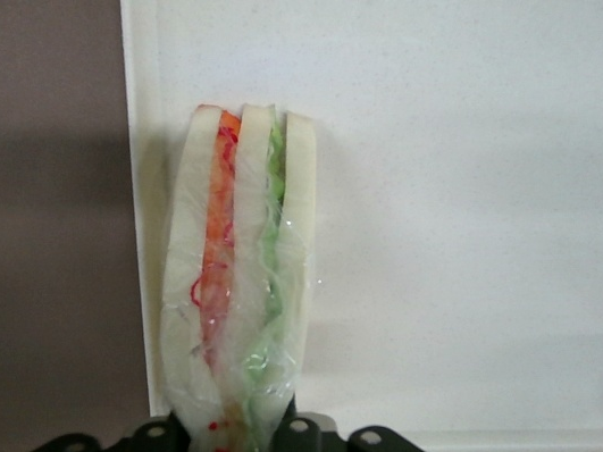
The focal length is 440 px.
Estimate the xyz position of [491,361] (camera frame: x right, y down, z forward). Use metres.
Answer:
(0.099, 0.071, 0.227)

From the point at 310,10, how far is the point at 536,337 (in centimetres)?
19.2

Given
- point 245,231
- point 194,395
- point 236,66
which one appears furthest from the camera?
point 236,66

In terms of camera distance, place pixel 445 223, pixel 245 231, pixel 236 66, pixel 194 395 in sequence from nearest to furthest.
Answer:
pixel 194 395
pixel 245 231
pixel 236 66
pixel 445 223

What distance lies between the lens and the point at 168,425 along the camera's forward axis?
0.374ft

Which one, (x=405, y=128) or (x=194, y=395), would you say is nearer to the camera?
(x=194, y=395)

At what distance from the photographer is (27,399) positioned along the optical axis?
21.8 cm

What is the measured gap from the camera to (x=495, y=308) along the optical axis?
219 millimetres

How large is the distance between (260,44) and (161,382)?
136 millimetres

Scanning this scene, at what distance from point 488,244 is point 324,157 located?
0.09m

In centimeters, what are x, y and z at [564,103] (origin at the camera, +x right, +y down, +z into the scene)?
(11.7, -5.4, 19.6)

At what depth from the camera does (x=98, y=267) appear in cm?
20.4

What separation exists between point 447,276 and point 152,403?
0.16 m

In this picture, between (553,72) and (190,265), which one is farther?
(553,72)

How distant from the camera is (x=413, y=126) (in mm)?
195

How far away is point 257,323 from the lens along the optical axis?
118mm

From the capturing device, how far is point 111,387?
0.22 meters

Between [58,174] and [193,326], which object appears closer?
[193,326]

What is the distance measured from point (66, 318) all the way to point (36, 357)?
2.7cm

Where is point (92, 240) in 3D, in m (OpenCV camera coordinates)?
(-0.095, 0.007, 0.200)

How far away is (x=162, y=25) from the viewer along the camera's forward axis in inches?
7.03

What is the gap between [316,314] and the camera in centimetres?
21.4

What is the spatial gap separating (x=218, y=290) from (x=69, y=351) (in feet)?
0.45
